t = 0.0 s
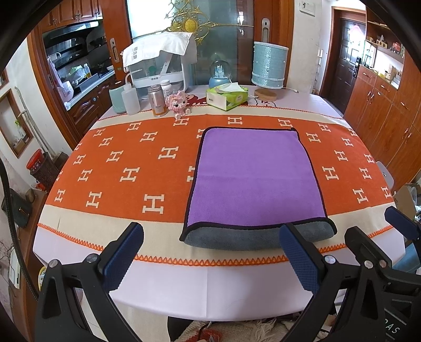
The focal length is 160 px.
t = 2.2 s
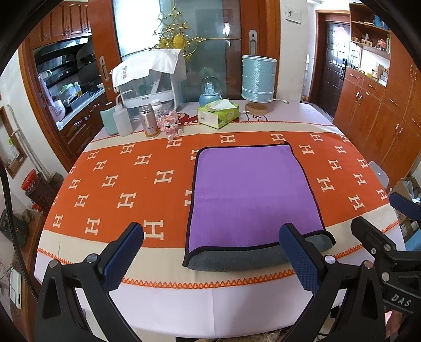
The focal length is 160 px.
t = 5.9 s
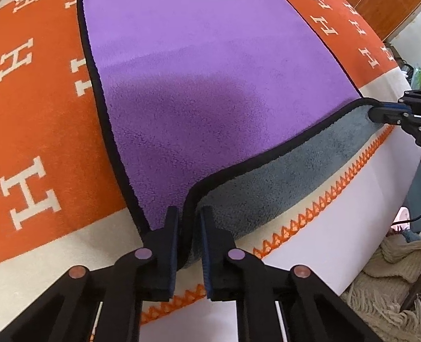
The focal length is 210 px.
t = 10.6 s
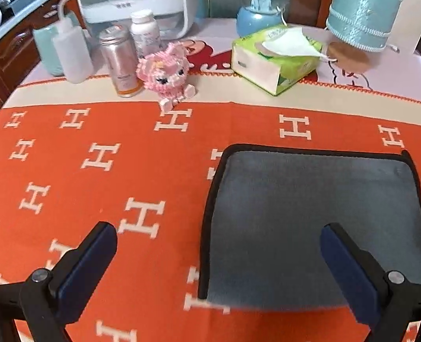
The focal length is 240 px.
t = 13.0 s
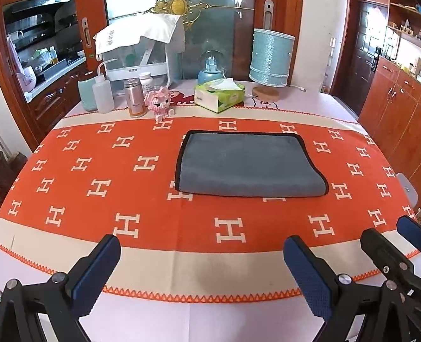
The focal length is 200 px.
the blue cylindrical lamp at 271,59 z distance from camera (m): 0.516
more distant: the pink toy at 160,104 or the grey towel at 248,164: pink toy
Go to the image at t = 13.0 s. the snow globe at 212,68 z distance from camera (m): 0.625
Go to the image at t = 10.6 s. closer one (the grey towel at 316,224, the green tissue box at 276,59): grey towel
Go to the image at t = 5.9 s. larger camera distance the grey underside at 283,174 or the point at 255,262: grey underside at 283,174
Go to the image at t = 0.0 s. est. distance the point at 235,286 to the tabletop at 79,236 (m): 0.350
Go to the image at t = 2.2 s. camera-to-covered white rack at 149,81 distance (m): 0.568
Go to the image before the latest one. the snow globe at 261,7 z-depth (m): 0.392
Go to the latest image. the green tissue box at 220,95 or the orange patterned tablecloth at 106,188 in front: orange patterned tablecloth
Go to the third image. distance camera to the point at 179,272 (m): 0.130
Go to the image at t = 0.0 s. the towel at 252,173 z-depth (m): 0.352
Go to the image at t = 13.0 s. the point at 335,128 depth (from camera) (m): 0.545
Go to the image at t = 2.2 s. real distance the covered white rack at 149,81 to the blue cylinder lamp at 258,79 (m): 0.445
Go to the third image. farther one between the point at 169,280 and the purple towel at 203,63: purple towel at 203,63
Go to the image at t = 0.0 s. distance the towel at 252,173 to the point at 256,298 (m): 0.256
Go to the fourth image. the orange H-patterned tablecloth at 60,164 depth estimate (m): 0.306
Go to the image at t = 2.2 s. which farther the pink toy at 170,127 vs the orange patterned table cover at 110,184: pink toy
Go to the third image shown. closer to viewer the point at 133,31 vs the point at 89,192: point at 89,192
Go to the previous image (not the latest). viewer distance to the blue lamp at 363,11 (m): 0.286
